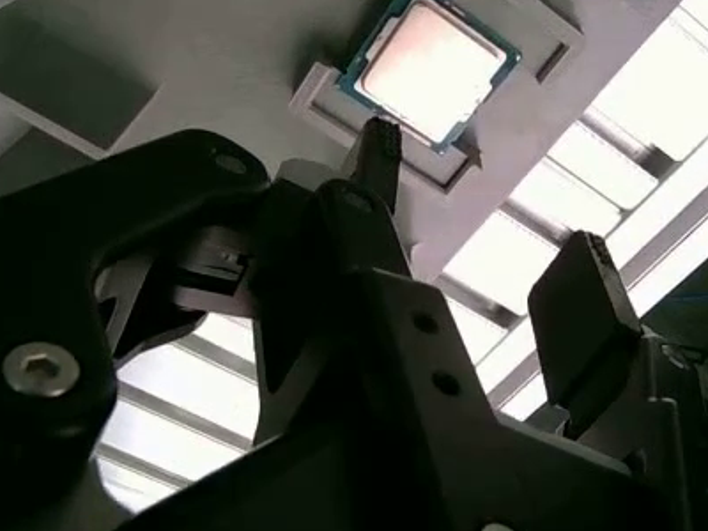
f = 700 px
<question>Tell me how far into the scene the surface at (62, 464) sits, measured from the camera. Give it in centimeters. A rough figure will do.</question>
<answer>7 centimeters from the camera.</answer>
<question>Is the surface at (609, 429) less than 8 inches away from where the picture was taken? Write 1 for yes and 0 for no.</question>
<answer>1</answer>
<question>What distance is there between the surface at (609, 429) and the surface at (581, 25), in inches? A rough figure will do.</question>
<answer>Looks like 5 inches.</answer>
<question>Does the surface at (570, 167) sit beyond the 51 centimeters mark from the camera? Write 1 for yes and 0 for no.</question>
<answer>0</answer>
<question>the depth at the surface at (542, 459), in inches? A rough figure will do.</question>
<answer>I'd say 3 inches.</answer>
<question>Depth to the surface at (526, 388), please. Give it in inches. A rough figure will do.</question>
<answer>Approximately 11 inches.</answer>
